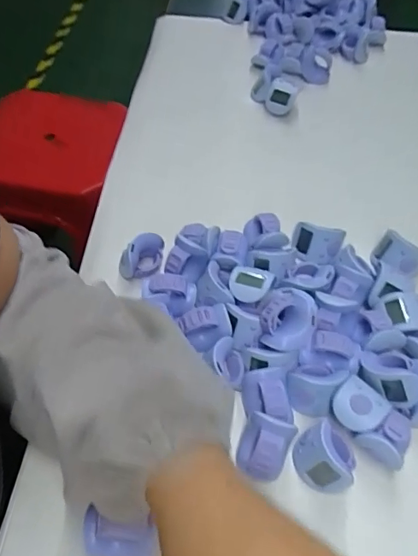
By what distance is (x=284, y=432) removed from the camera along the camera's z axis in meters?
0.29

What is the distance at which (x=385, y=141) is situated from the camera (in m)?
0.75

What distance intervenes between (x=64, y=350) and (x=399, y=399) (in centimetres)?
21.7

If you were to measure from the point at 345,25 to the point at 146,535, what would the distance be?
2.058ft

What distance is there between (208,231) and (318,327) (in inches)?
4.60

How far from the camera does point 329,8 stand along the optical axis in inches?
25.30

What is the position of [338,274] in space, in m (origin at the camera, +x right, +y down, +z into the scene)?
(0.095, -0.001, 0.379)

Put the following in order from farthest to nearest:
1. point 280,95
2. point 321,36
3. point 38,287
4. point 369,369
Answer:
point 321,36
point 280,95
point 369,369
point 38,287

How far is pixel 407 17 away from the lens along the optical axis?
0.84m

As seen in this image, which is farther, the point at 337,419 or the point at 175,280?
the point at 175,280

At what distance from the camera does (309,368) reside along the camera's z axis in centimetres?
34.2

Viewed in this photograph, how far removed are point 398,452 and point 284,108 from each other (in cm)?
37.9

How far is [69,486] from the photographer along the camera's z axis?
0.749 feet

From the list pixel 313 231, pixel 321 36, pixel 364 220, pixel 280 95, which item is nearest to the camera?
pixel 313 231

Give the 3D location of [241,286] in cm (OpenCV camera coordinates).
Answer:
(2.3, 0.7, 36.6)

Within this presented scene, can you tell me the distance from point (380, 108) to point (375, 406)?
0.52 metres

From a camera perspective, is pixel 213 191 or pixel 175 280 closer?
pixel 175 280

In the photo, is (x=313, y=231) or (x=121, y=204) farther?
(x=121, y=204)

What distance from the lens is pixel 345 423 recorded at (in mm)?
315

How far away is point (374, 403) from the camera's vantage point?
314 mm

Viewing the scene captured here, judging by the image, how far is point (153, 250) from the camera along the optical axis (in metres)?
0.40

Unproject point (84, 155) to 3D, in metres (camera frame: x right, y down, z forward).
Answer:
(-0.238, -0.231, 0.902)

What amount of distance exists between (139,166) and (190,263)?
1.927 feet
